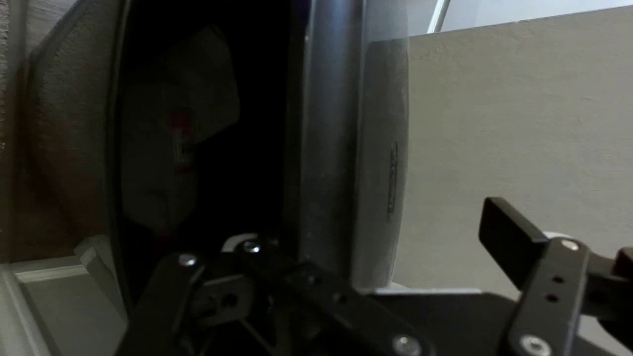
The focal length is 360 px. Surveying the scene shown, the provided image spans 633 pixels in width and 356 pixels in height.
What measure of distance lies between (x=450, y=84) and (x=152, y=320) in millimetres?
722

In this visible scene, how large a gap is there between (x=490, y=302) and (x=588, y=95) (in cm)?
62.1

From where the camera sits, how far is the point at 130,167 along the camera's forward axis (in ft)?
1.734

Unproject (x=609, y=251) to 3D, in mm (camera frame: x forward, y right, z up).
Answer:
(535, 428, -107)

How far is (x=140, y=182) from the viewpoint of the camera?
0.534 m

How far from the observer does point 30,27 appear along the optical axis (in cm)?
61.2

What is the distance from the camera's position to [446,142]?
0.707 m

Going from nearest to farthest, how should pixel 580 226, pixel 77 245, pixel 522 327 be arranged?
pixel 522 327 < pixel 580 226 < pixel 77 245

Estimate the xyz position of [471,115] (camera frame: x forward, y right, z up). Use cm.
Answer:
(67.8, 28.5, 11.8)

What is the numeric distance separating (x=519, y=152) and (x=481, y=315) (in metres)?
0.620

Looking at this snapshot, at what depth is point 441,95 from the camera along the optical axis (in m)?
0.717

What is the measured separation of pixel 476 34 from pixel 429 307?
0.710 meters

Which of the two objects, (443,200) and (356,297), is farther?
(443,200)

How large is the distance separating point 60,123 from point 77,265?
0.865ft

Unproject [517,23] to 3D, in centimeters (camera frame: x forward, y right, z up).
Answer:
(63.3, 34.6, 27.1)

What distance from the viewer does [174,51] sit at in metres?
0.553

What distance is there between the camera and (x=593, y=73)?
558mm

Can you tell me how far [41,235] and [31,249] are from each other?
29mm

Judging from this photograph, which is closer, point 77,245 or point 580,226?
point 580,226

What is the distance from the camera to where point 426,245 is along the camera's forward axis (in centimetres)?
72.1

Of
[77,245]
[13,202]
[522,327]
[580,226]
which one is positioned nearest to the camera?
[522,327]

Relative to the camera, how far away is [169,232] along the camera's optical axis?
0.566 meters
